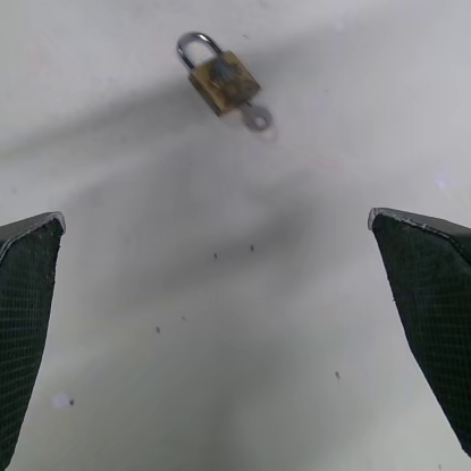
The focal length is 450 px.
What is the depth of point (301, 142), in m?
0.195
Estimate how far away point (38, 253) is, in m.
0.087
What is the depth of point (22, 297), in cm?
7.7
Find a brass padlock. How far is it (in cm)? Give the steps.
Location: (224, 82)
Opposite edges: (204, 97), (244, 67)
Apparent size = √((244 - 204)² + (97 - 67)²) = 50 px
True size ≈ 2.2 cm
Distance = focal length × true size / apparent size = 450 × 2.2 / 50 = 19.8 cm
